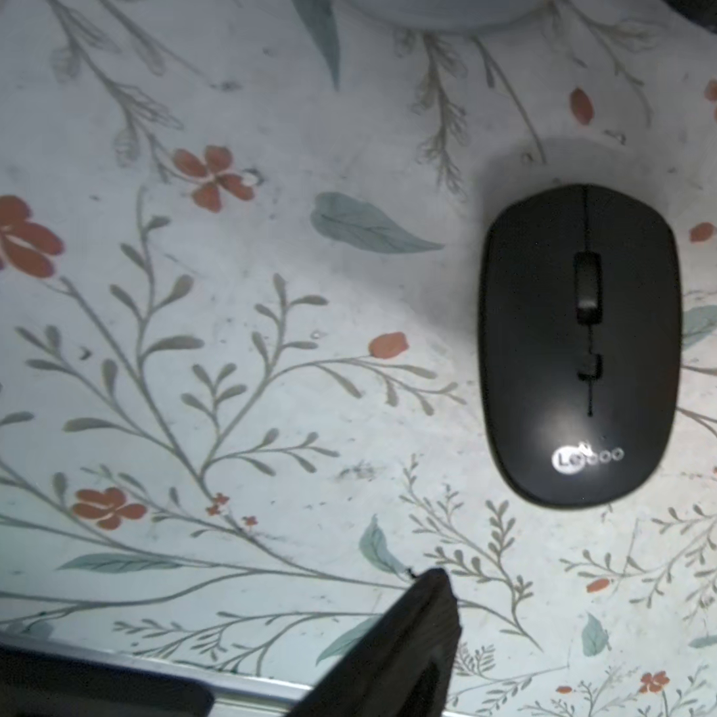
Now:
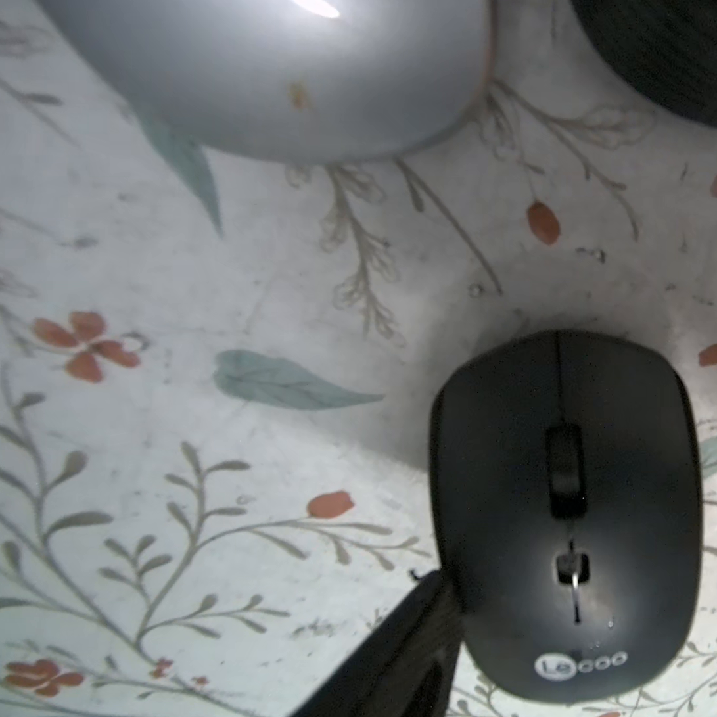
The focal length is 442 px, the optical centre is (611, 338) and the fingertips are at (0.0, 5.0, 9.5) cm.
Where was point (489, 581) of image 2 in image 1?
[519, 379]
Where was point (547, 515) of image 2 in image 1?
[573, 320]
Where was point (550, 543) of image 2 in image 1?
[573, 343]
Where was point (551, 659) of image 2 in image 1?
[566, 452]
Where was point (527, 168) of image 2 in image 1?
[573, 61]
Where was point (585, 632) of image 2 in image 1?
[595, 426]
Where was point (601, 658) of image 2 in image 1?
[604, 451]
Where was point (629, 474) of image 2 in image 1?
[633, 303]
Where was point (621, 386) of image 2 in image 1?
[631, 232]
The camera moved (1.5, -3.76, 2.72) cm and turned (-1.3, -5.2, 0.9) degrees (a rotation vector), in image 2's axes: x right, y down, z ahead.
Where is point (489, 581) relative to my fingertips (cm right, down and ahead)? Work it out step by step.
Match in image 1: (519, 379)
Lens distortion: small
Corrected for the turn = (519, 379) rotated by (1.3, 5.2, -0.9) degrees = (561, 369)
Parallax in y = 369 - 581 = -212 px
Pixels from centre = 369 - 338 = 31 px
Depth = (focal length * move down - pixels from centre * move ahead) / parallax = (442 * (-3.76) - 31 * 2.72) / (-212) = (-1661.92 - 84.32) / (-212) = -1746.24 / (-212) = 8.2 cm
Right of the camera ≈ -2.3 cm
Down from the camera ≈ 4.2 cm
From the fingertips = (right, down, depth) - fingertips = (-2.3, 4.2, 8.2) - (0.0, 5.0, 9.5) = (-2.3, -0.8, -1.3) cm
Between the fingers? maybe
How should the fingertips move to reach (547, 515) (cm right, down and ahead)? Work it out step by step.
Match in image 1: (573, 320)
Lens distortion: small
Corrected for the turn = (573, 320) rotated by (1.3, 5.2, -0.9) degrees = (613, 310)
Parallax in y = 310 - 515 = -205 px
Pixels from centre = 310 - 338 = -28 px
Depth = (focal length * move down - pixels from centre * move ahead) / parallax = (442 * (-3.76) - (-28) * 2.72) / (-205) = (-1661.92 - (-76.16)) / (-205) = -1585.76 / (-205) = 7.7 cm
Right of the camera ≈ -1.1 cm
Down from the camera ≈ 2.9 cm
From the fingertips = (right, down, depth) - fingertips = (-1.1, 2.9, 7.7) - (0.0, 5.0, 9.5) = (-1.1, -2.1, -1.8) cm
Between the fingers? no
